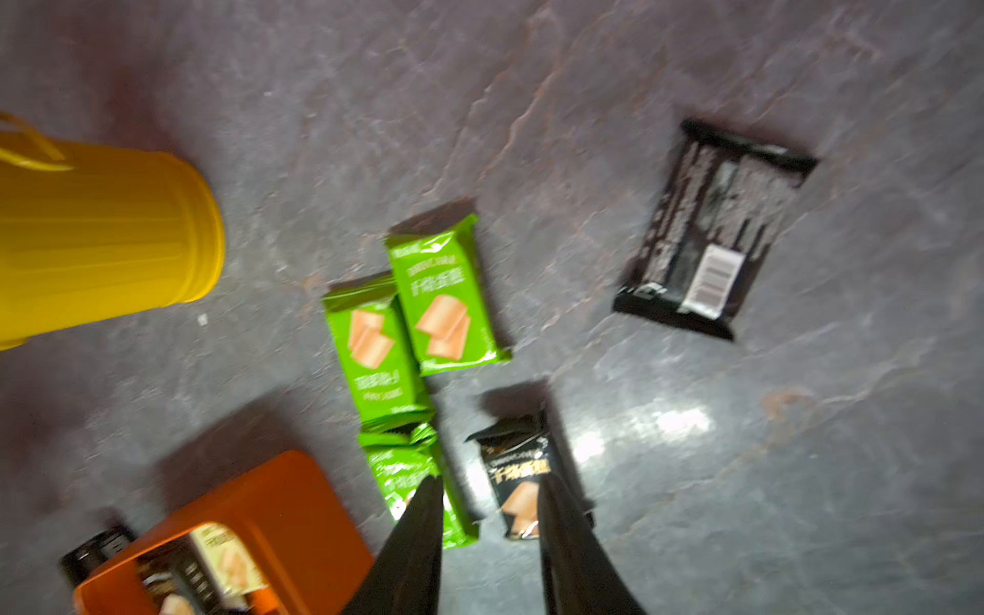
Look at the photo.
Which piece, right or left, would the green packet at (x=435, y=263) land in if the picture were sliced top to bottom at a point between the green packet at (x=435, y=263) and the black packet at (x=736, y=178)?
left
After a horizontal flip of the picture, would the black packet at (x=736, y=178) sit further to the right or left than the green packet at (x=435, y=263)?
left
